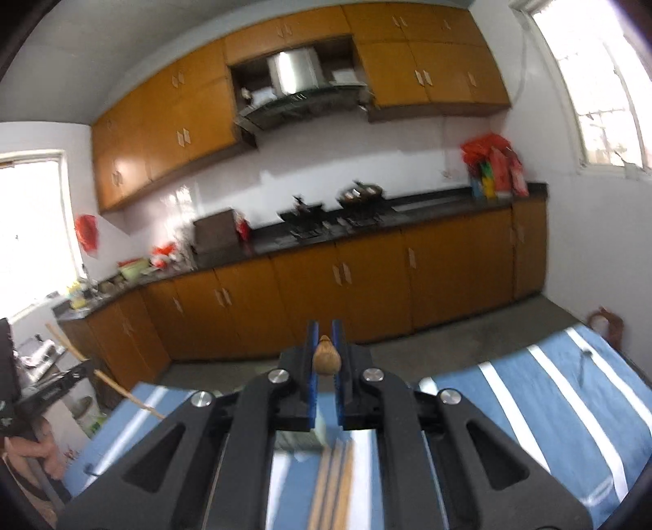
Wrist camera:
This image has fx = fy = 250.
Checking the surface at (453, 268) against the surface at (468, 156), the farther from the camera turns out to be the surface at (468, 156).
From where the picture was taken, the surface at (150, 340) is about 1.53m away.
By my estimate, the surface at (285, 177) is 1.83m from the camera.
The surface at (307, 164) lies at roughly 1.80m from the camera.
The surface at (374, 219) has a depth from the camera of 1.51m.
The distance of the surface at (453, 268) from the surface at (307, 164) is about 1.27m.
